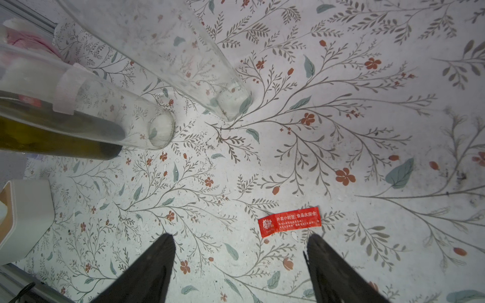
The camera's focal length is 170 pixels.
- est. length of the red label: 7.3 centimeters
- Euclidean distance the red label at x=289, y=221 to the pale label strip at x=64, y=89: 28.4 centimeters
